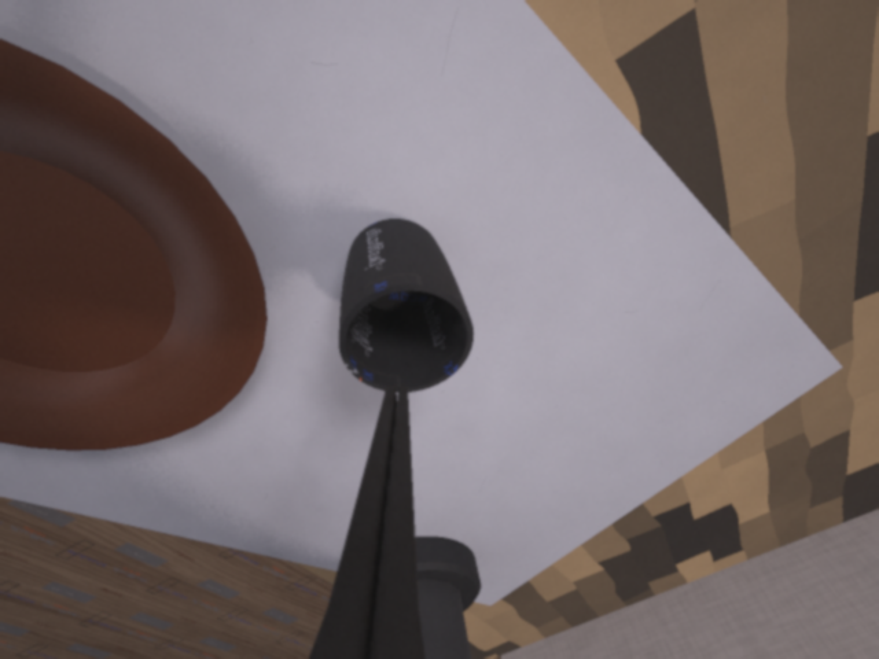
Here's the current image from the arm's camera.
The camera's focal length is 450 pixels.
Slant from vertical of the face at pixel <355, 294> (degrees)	0
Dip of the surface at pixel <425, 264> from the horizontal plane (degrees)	89
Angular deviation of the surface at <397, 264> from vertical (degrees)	1
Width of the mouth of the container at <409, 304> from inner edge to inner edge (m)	0.036
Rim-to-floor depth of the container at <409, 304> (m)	0.043
